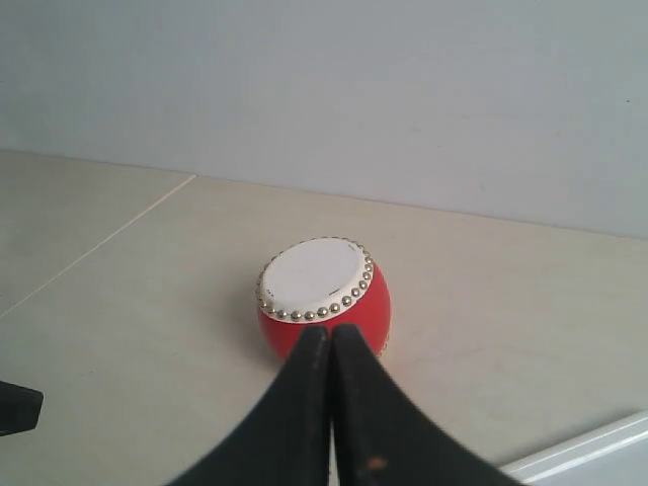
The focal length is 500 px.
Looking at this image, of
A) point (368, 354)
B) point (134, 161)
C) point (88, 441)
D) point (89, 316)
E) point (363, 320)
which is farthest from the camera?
point (134, 161)

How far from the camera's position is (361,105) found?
65.3 cm

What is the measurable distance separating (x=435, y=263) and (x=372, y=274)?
0.162m

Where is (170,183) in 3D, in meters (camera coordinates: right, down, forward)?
(-0.306, -0.078, 1.011)

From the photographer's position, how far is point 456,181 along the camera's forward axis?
2.130 feet

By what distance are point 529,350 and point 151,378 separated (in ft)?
1.361

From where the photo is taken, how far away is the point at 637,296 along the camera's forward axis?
50.1cm

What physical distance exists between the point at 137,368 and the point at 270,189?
0.386 m

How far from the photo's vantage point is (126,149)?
3.607 feet

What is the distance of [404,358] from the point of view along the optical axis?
1.680 ft

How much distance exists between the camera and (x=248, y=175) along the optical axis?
905mm

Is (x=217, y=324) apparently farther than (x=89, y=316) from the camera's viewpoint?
No

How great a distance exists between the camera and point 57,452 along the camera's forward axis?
0.533 m

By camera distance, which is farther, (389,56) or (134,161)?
(134,161)

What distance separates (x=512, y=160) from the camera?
0.582 metres

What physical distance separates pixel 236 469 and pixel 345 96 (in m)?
0.627

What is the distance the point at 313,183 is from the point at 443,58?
1.076 feet

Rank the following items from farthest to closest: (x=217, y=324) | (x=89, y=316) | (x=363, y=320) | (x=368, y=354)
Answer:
(x=89, y=316), (x=217, y=324), (x=363, y=320), (x=368, y=354)

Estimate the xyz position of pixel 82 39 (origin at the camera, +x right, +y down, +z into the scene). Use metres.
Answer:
(-0.435, -0.331, 0.914)

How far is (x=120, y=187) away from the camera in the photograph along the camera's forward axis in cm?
105.7

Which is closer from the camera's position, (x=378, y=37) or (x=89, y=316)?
(x=378, y=37)

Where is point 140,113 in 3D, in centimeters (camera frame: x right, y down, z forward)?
(-35.2, -21.0, 97.2)

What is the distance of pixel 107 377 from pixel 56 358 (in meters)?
0.105
